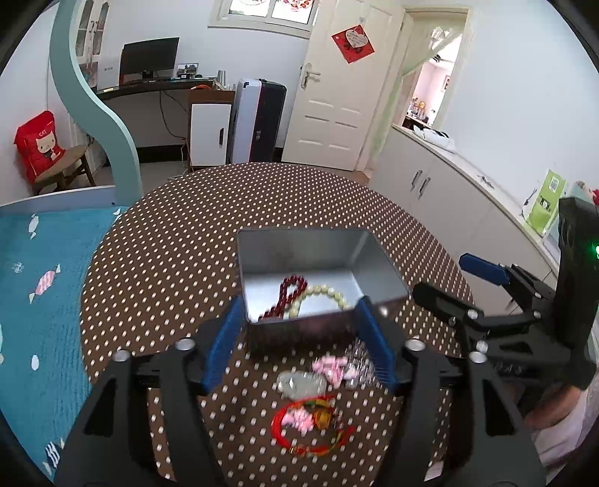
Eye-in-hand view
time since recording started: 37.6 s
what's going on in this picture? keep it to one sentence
black and blue grippers are reaching over a round table with a brown polka dot cloth, where a grey box holds beaded jewelry and a few small accessories lie in front of it, with a desk, a suitcase and a white door behind.
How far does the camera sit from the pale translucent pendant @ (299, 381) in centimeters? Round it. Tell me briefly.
Depth: 16 cm.
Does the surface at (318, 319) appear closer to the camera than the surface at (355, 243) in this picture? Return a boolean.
true
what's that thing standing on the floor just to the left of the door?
it's a suitcase with a black front and light sides.
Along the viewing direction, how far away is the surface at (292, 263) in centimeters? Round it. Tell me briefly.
That's 25 cm.
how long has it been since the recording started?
it's been 37.6 s since the recording started.
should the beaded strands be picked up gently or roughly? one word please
gently
